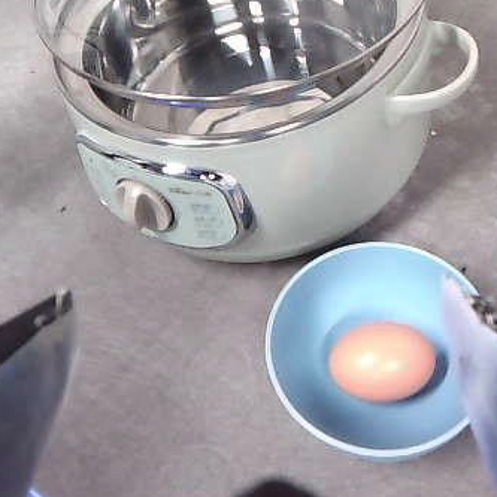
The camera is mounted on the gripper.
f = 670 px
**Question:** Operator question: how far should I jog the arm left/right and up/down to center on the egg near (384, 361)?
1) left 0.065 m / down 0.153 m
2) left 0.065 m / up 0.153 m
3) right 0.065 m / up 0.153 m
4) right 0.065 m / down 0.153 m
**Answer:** 4

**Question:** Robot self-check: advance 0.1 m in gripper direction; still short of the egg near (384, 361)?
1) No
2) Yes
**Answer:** 2

